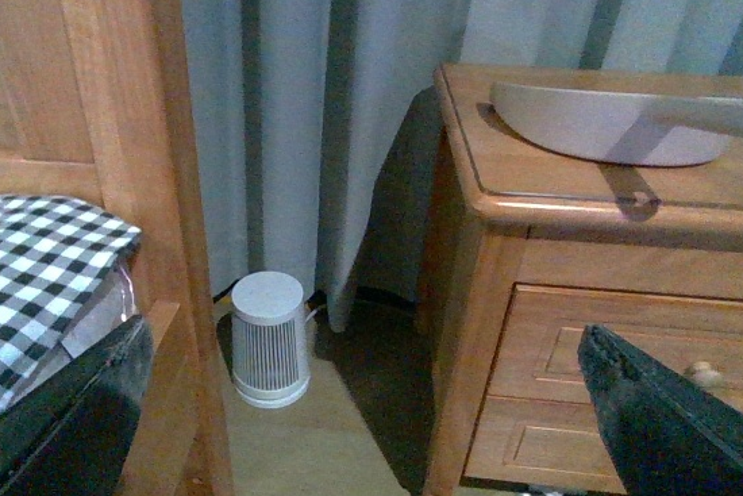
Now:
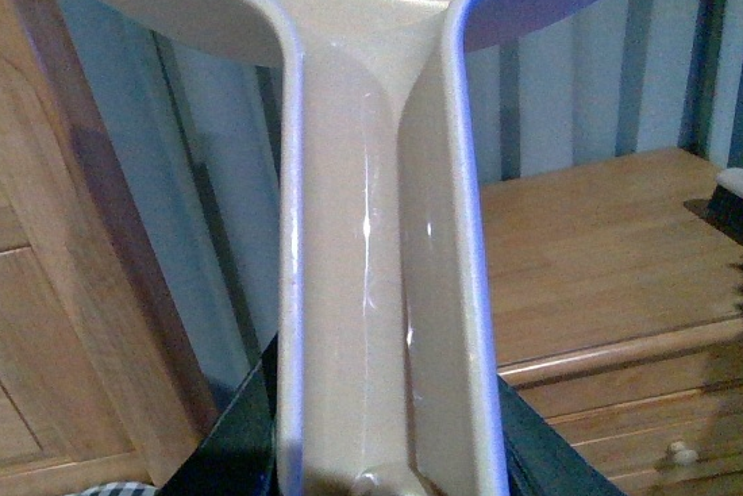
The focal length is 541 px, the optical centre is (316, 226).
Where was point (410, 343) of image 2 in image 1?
moved
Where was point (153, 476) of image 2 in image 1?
[106, 200]
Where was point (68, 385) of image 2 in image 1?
[34, 48]
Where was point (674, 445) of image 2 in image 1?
[698, 364]
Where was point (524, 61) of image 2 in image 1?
out of view
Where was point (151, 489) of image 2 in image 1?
[103, 218]
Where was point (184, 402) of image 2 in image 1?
[163, 110]
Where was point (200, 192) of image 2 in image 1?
out of view
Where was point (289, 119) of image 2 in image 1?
moved
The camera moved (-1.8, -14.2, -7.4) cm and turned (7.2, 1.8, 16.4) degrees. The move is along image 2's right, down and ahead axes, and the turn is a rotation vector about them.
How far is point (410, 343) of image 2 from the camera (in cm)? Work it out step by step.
In image 1: it moved, so can't triangulate
Depth ≈ 8.7 cm
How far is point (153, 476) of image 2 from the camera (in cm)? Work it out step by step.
In image 1: (106, 200)
Lens distortion: small
Corrected for the turn = (106, 200) rotated by (-7.2, -1.8, -16.4) degrees = (95, 332)
Disparity in y = 332 - 476 = -144 px
Pixels from centre = 332 - 226 = 106 px
Depth = (focal length × move down - pixels from centre × move ahead) / disparity = (541 × (-14.2) - 106 × (-7.4)) / (-144) = (-7682.2 - (-784.4)) / (-144) = -6897.8 / (-144) = 47.9 cm
